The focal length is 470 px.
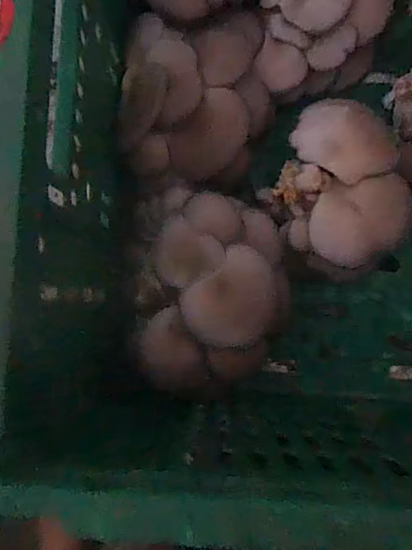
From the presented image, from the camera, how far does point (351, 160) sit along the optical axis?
0.317 metres

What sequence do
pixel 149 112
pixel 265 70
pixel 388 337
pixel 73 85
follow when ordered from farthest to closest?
pixel 388 337 → pixel 265 70 → pixel 149 112 → pixel 73 85

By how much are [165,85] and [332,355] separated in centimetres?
24.1

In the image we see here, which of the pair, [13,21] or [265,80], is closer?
[13,21]

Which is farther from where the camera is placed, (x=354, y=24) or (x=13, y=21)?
(x=354, y=24)

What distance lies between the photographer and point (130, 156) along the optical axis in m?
0.326

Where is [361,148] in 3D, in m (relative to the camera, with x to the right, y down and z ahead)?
(0.104, -0.085, 0.321)

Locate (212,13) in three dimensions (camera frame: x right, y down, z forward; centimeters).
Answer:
(0.4, -19.1, 33.8)

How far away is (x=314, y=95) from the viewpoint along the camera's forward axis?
0.380m

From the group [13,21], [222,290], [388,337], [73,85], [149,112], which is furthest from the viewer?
[388,337]

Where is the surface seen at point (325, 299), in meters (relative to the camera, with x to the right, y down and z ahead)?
(0.095, 0.019, 0.385)

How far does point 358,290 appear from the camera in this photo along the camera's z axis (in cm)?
38.3

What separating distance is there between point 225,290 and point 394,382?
0.611 feet

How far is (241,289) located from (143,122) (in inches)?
5.33

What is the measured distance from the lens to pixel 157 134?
318 mm

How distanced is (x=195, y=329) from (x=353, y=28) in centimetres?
24.9

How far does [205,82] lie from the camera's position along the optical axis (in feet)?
1.032

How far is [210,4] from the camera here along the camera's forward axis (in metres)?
0.335

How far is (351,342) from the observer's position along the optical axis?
38.6 cm

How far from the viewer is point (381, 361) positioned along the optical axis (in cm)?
38.6

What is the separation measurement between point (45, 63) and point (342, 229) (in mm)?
208

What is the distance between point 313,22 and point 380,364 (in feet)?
0.854

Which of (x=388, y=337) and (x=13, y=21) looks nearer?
(x=13, y=21)
